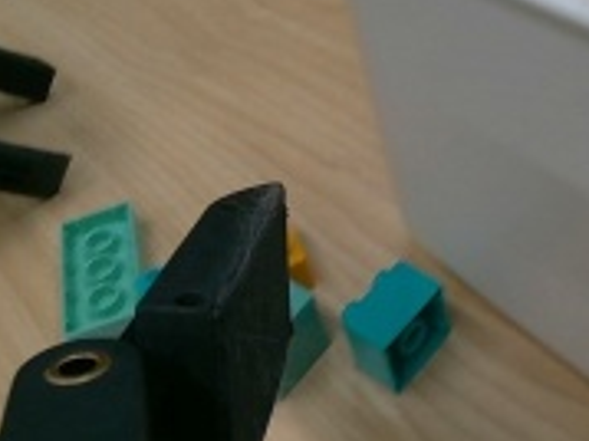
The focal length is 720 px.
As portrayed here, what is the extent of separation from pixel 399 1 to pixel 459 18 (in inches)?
0.89

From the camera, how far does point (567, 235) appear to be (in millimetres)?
177

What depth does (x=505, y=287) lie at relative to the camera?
0.230 meters

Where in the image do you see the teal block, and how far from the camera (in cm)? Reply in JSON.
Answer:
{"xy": [396, 324], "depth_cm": 23.1}

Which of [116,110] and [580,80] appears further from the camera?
[116,110]

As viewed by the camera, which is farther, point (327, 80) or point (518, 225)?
point (327, 80)

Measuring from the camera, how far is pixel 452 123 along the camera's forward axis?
19.1cm

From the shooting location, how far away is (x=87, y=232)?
0.333 metres

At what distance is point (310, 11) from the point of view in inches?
16.66

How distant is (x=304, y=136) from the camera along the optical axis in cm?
35.0

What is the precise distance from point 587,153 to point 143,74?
0.318m

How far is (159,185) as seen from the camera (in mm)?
353

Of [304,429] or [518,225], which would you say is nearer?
[518,225]

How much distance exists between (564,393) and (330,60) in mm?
224

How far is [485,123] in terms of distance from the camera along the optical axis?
0.577 feet

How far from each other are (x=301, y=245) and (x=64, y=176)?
0.420 ft

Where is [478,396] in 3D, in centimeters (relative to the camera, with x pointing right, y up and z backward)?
(6.3, -6.0, -23.9)

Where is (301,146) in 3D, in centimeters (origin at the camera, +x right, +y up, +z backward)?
(0.4, 3.6, -34.6)
